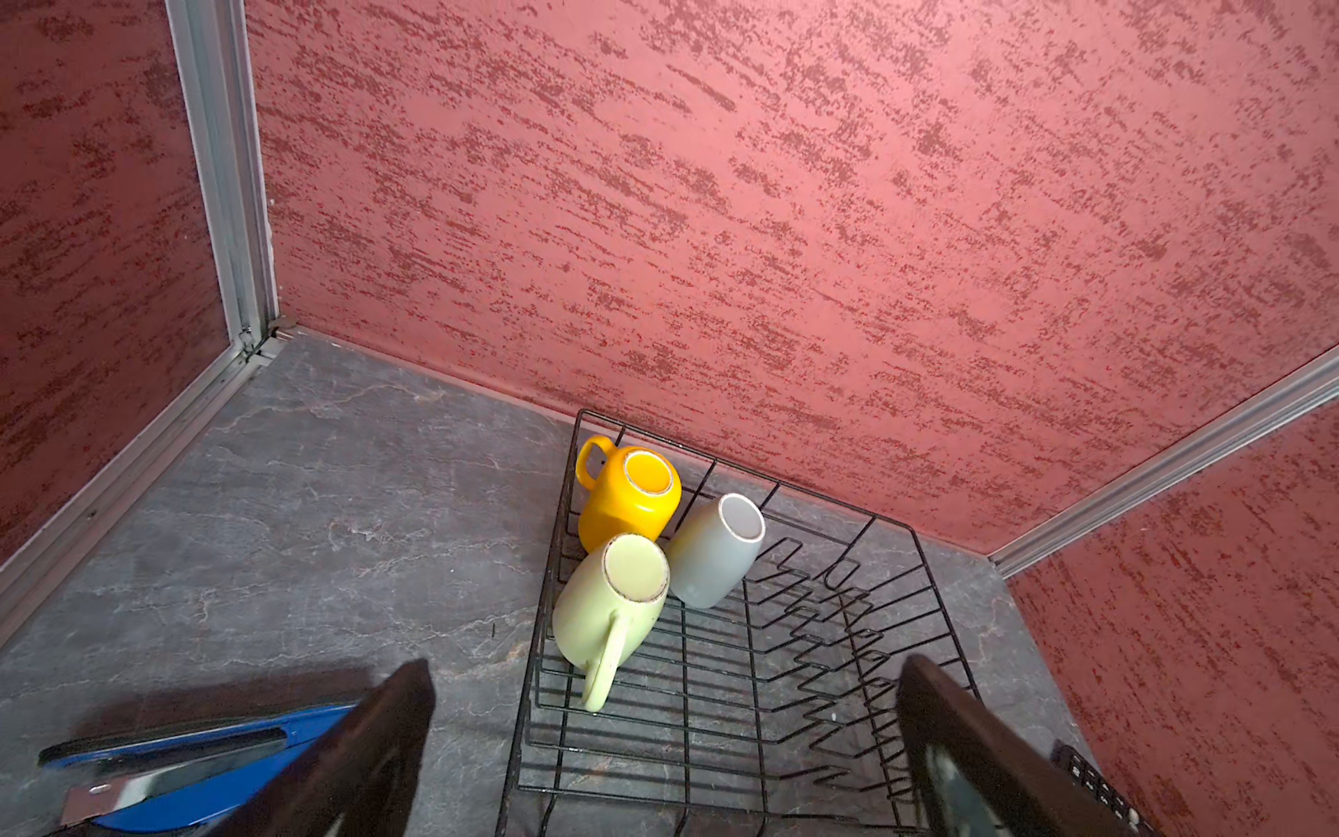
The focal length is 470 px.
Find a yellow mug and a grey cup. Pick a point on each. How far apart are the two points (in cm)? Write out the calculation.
Yellow mug: at (634, 489), depth ≈ 42.6 cm
Grey cup: at (718, 538), depth ≈ 44.2 cm
Difference across the image ≈ 9.0 cm
Depth difference = 44.2 - 42.6 = 1.6 cm
Total distance = √(difference across the image² + depth difference²) = √(9.0² + 1.6²) = 9.1 cm
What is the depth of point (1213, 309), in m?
0.533
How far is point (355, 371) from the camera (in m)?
0.523
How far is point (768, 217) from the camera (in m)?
0.462
